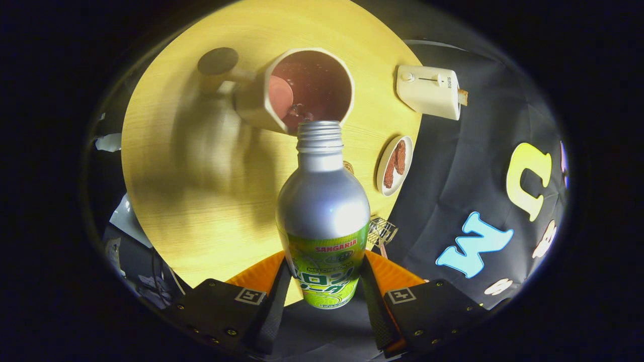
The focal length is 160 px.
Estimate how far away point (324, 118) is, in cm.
14.0
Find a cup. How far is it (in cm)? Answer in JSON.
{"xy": [298, 92], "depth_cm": 16.8}
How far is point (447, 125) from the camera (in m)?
0.520
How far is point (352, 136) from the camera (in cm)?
31.1
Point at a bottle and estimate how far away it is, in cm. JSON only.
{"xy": [323, 215], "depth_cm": 8.3}
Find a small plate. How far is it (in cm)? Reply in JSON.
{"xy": [399, 177], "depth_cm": 52.7}
